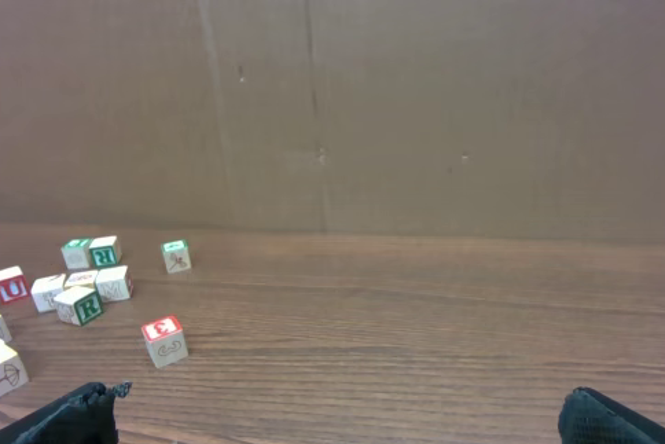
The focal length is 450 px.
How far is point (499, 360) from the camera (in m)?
0.383
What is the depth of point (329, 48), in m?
0.552
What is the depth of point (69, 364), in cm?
40.8
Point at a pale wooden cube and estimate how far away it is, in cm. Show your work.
Location: (162, 331)
Edges: (157, 320), (173, 362)
Size in the image = sqrt((173 - 157)^2 + (362 - 320)^2) = 45 px
True size: about 4.1 cm
Distance = focal length * true size / size in the image = 450 * 4.1 / 45 = 41.0 cm
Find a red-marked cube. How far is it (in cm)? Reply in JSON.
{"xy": [6, 279], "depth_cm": 50.9}
